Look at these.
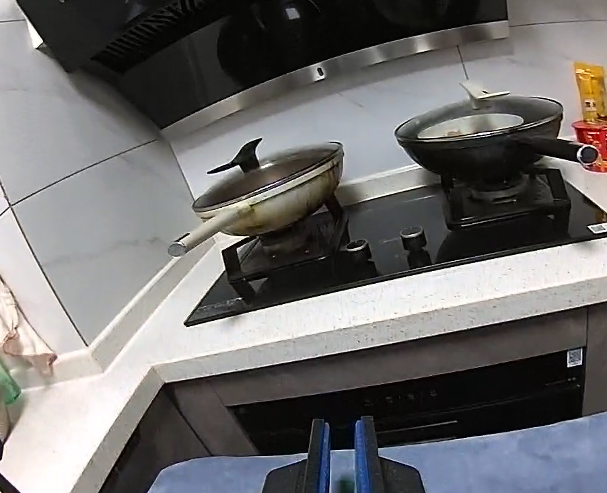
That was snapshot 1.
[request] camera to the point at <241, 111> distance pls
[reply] About 1056 mm
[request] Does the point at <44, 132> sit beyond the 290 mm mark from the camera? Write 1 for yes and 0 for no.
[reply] 1
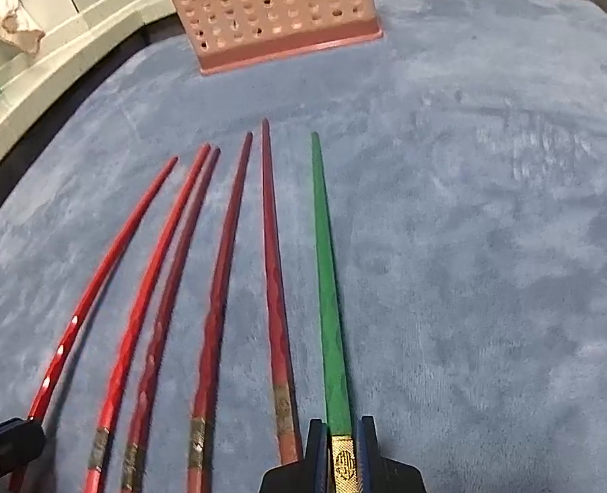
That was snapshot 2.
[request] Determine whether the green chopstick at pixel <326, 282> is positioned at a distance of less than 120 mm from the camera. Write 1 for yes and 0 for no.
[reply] 0
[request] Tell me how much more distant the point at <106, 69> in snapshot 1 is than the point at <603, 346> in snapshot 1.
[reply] About 360 mm
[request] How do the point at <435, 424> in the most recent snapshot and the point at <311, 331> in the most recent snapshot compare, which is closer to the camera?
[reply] The point at <435, 424> in the most recent snapshot
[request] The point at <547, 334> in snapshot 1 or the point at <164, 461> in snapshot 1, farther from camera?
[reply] The point at <164, 461> in snapshot 1
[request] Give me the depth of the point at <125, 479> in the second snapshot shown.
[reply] About 141 mm
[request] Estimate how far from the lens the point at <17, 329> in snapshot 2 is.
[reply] About 234 mm
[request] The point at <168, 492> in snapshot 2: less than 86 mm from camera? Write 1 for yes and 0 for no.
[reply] 0
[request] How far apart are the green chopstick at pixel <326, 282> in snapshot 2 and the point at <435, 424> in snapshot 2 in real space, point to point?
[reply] About 76 mm
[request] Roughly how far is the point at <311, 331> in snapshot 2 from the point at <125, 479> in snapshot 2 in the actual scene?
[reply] About 102 mm
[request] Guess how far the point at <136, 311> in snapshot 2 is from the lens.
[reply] About 202 mm
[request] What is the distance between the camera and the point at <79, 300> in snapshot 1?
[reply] About 707 mm
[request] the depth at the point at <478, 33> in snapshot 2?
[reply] About 337 mm
